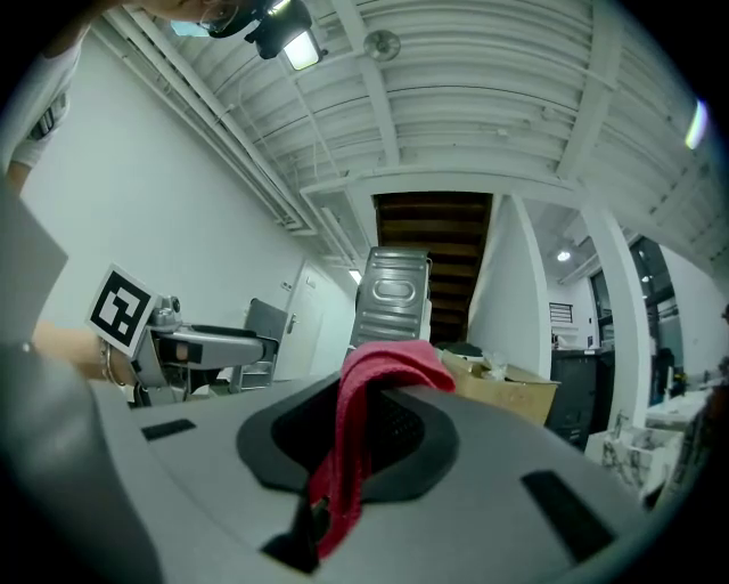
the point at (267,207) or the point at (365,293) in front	The point at (365,293)
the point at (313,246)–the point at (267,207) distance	1.12 m
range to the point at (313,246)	3.00 m
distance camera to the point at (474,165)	1.11 m
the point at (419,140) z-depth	1.20 m
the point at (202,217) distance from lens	1.32 m
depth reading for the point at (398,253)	1.33 m
